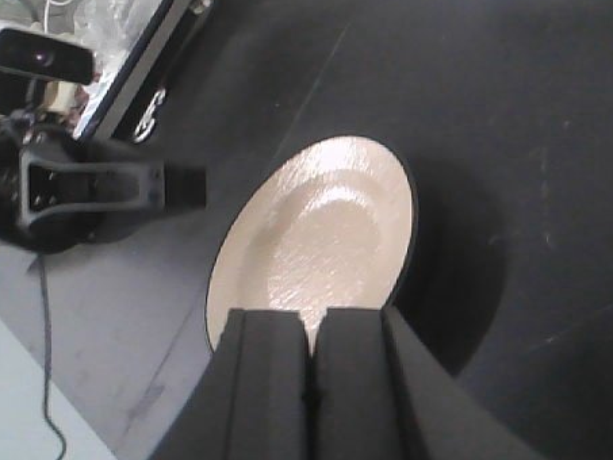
Query: How far off is the spot at <115, 58> from whoever took this picture, in mm?
Result: The camera is 956 millimeters from the spot at <115, 58>.
Query: Report the point-to-point distance between the plate at <313, 236> and the spot at <344, 249>. (Unit: mm)
Result: About 43 millimeters apart.
Query: I'm checking: the spot at <218, 146> further than 500 millimeters from the camera?
Result: Yes.
Query: Length of the straight line joining the spot at <115, 58> and the spot at <601, 413>, in mm?
Result: ~803 millimeters
